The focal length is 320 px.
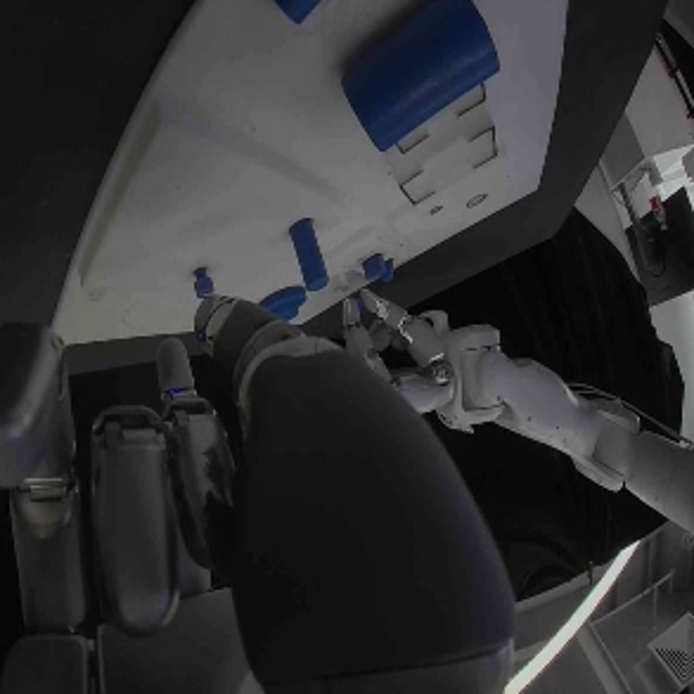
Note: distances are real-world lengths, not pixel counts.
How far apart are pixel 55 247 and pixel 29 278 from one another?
0.095ft

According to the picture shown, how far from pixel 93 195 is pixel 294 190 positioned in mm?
105

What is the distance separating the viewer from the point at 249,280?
0.821 ft

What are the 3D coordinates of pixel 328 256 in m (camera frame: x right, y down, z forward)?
(-0.016, -0.069, 0.302)

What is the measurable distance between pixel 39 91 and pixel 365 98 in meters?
0.119

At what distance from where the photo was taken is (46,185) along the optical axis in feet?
0.301

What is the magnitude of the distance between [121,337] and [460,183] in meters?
0.322

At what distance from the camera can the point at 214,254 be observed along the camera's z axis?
7.24 inches

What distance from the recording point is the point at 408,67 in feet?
0.341

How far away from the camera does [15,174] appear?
0.076m

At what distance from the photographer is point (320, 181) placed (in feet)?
0.621

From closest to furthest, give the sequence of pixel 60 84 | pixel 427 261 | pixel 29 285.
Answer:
pixel 60 84
pixel 29 285
pixel 427 261

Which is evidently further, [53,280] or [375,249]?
[375,249]

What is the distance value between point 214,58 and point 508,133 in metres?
0.215

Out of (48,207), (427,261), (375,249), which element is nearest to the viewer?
(48,207)

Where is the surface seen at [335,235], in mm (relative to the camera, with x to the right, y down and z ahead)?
(-8, -75, 266)

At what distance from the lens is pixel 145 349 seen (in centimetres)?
30.7

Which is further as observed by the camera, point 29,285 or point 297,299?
point 297,299

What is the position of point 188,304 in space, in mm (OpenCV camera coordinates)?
(-141, -34, 263)

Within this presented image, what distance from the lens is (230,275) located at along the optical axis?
0.223 meters

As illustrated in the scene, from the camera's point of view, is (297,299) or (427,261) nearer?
(297,299)

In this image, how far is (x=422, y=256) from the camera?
17.91 inches

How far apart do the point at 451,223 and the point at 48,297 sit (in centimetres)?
37.7
